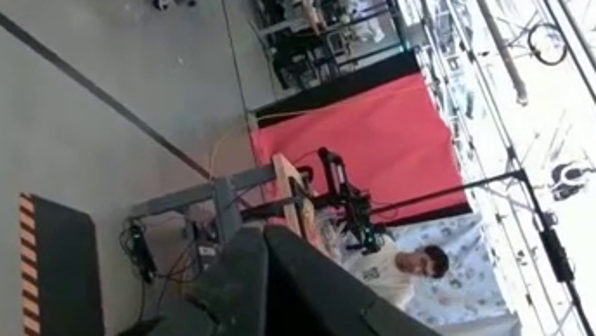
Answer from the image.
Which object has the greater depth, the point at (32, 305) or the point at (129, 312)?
point at (129, 312)
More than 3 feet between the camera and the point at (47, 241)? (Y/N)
Y
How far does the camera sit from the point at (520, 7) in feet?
14.5
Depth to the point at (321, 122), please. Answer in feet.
16.0
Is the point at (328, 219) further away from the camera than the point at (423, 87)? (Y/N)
N
